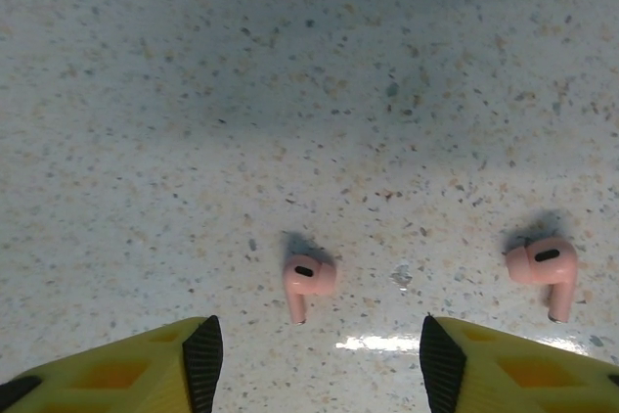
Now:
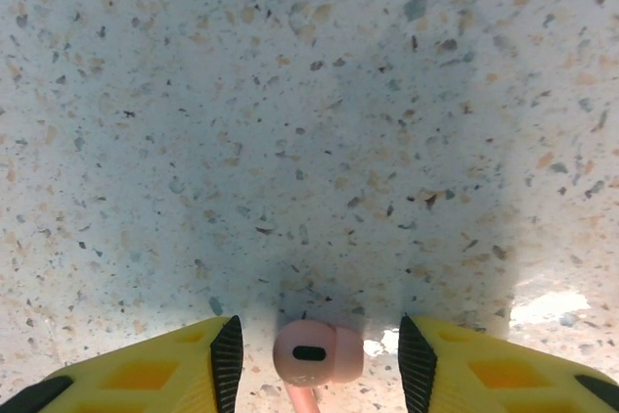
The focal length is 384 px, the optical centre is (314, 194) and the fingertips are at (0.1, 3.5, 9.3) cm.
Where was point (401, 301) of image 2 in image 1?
[365, 255]
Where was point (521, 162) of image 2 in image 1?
[440, 181]
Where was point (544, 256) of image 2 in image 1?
[448, 237]
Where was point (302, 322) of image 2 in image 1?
[304, 257]
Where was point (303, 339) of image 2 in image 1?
[301, 263]
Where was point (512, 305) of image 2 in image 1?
[429, 265]
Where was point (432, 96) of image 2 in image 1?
[395, 138]
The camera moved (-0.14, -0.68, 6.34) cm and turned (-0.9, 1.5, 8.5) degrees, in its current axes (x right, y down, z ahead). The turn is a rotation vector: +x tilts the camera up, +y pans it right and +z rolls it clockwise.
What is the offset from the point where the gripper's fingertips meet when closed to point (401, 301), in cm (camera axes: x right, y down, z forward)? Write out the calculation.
In image 1: (365, 255)
Lens distortion: small
Without the rotation = (365, 255) rotated by (0.9, -1.5, -8.5) degrees = (363, 241)
Shift in y = 241 − 301 = -60 px
Pixels from centre = 241 − 194 = 47 px
Depth = (focal length × move down − pixels from centre × move ahead) / shift = (384 × (-0.68) − 47 × 6.34) / (-60) = (-261.12 − 297.98) / (-60) = -559.1 / (-60) = 9.3 cm
Right of the camera = (x − centre x) × depth / focal length = (401 − 314) × 9.3 / 384 = 2.1 cm
Down from the camera = (y − centre y) × depth / focal length = (301 − 194) × 9.3 / 384 = 2.6 cm
Offset = (right, down, depth) − fingertips = (2.1, 2.6, 9.3) − (0.1, 3.5, 9.3) = (2.0, -0.9, 0.0) cm
Between the fingers? yes
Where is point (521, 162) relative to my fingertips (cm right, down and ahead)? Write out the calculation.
In image 1: (440, 181)
Lens distortion: small
Without the rotation = (440, 181) rotated by (0.9, -1.5, -8.5) degrees = (425, 157)
Shift in x = 425 − 521 = -96 px
Pixels from centre = 425 − 314 = 111 px
Depth = (focal length × move right − pixels from centre × move ahead) / shift = (384 × (-0.14) − 111 × 6.34) / (-96) = (-53.76 − 703.74) / (-96) = -757.5 / (-96) = 7.9 cm
Right of the camera = (x − centre x) × depth / focal length = (521 − 314) × 7.9 / 384 = 4.3 cm
Down from the camera = (y − centre y) × depth / focal length = (162 − 194) × 7.9 / 384 = -0.7 cm
Offset = (right, down, depth) − fingertips = (4.3, -0.7, 7.9) − (0.1, 3.5, 9.3) = (4.2, -4.2, -1.4) cm
Between the fingers? no
